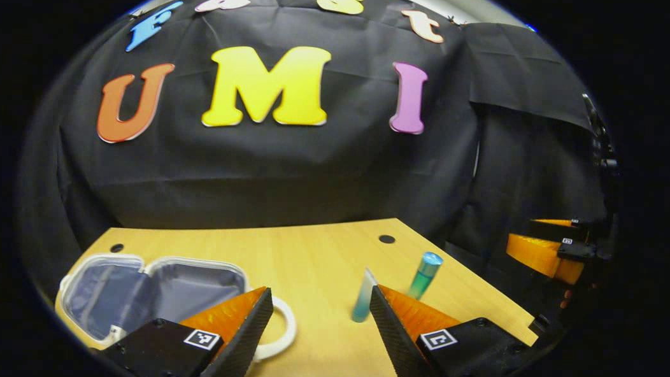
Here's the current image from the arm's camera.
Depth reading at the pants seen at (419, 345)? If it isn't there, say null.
null

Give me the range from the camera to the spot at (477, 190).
672 mm

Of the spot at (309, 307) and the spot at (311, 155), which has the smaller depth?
The spot at (309, 307)

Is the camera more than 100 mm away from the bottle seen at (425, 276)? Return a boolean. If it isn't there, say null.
True

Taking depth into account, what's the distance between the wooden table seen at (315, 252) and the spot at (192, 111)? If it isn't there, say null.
536 mm

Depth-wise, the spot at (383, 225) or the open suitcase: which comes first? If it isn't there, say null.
The open suitcase

